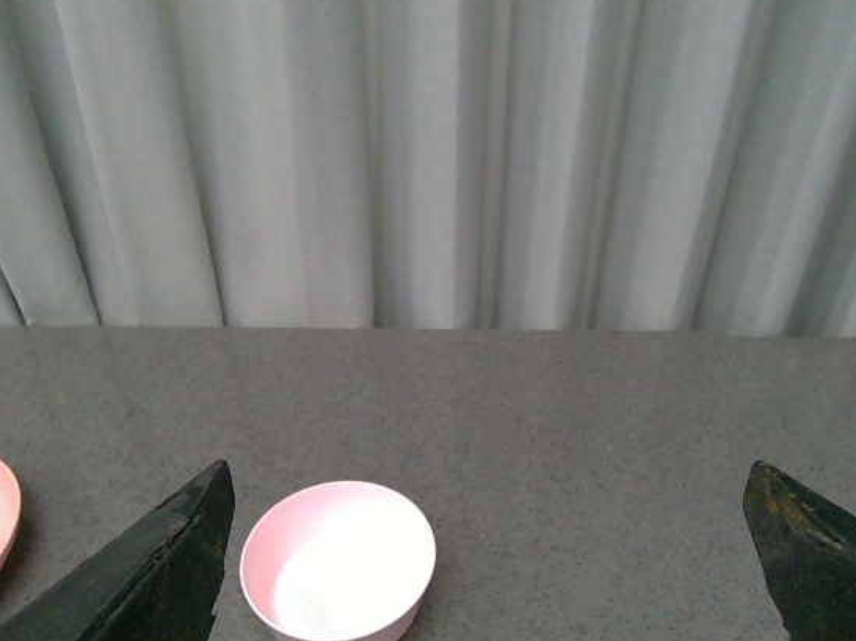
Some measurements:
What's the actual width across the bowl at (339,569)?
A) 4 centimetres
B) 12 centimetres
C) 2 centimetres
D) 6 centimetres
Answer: B
